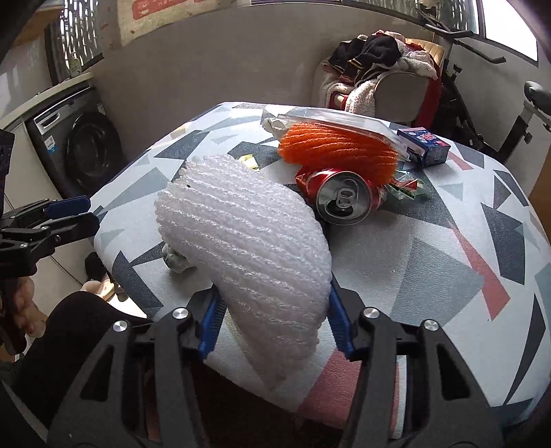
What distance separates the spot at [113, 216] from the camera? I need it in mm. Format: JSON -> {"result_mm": 284}
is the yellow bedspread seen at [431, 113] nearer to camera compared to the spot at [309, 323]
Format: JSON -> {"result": null}
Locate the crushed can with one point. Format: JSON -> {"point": [341, 197]}
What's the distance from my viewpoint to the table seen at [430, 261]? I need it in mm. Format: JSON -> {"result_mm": 174}
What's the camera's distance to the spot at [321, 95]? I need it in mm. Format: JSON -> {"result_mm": 955}
